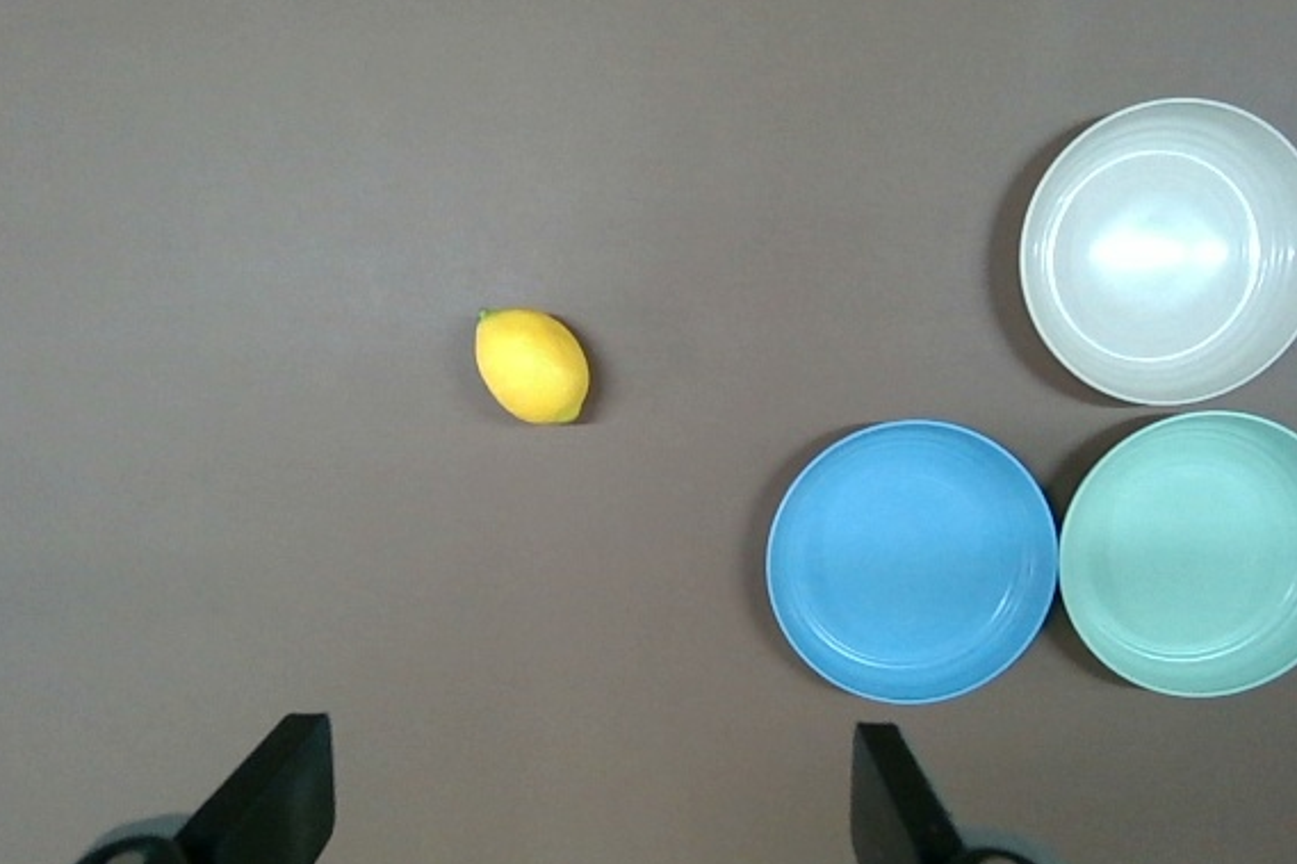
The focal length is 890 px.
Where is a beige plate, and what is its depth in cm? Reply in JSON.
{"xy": [1172, 251], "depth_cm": 58.7}
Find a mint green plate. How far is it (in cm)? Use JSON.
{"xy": [1206, 550], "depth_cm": 60.7}
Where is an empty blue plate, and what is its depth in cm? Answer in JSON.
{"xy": [915, 561], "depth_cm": 61.9}
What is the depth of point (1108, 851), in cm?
63.6
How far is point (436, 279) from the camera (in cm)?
61.9
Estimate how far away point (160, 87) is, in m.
0.613
